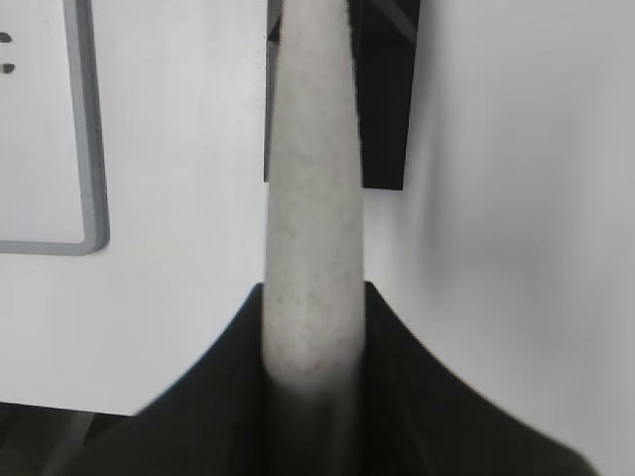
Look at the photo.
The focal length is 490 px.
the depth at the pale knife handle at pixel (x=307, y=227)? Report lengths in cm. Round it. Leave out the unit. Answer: 8
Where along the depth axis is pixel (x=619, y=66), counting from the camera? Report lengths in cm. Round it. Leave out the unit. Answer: 25
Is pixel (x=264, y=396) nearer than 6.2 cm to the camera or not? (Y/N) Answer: N
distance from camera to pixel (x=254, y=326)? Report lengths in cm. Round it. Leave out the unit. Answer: 9
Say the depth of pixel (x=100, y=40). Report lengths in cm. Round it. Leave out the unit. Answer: 27
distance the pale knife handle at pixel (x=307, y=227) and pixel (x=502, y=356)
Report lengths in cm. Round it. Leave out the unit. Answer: 25
